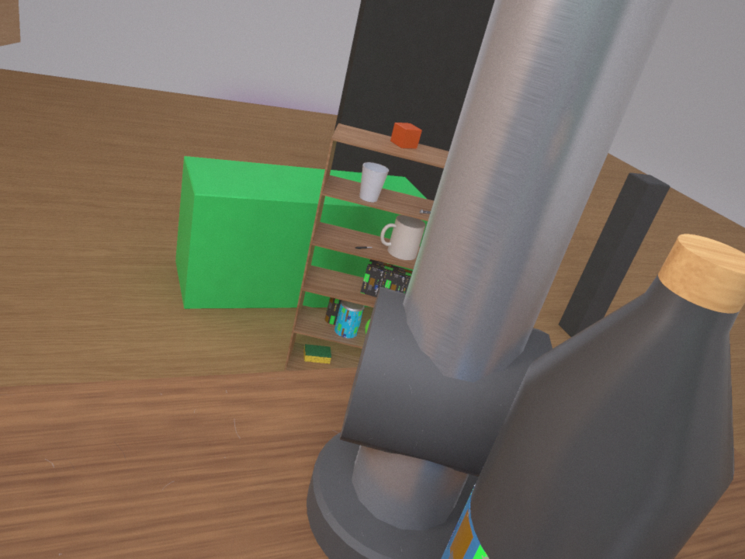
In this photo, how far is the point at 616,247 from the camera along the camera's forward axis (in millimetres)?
2281

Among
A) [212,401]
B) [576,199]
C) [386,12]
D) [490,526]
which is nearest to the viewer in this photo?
[490,526]

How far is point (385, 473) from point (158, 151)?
3177 millimetres

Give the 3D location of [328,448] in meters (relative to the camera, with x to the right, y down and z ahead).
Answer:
(-0.034, 0.133, 0.462)

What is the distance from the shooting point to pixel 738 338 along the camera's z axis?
9.472 feet

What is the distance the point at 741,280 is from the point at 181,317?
1.956 metres

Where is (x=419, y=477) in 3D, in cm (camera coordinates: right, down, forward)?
(3.1, 13.0, 38.8)

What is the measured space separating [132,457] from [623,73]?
0.423 metres

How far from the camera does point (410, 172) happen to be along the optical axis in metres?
3.351

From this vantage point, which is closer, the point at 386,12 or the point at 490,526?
the point at 490,526

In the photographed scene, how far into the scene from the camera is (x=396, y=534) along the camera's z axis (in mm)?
408

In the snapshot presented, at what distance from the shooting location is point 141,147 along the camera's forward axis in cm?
320.8

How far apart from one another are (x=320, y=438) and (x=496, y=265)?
274 mm

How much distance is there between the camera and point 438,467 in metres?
0.385

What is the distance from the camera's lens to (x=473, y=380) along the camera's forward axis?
34.9 cm

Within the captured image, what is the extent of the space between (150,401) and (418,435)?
268 mm

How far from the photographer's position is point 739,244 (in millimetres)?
4283

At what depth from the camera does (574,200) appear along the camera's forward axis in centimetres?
30.5

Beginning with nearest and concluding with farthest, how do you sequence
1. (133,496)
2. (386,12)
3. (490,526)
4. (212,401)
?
(490,526) < (133,496) < (212,401) < (386,12)

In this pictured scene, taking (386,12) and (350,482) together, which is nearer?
(350,482)

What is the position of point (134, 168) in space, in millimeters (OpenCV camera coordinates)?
(-1196, -560, 2957)

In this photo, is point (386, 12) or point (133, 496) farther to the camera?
point (386, 12)

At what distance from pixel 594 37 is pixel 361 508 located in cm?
33.2
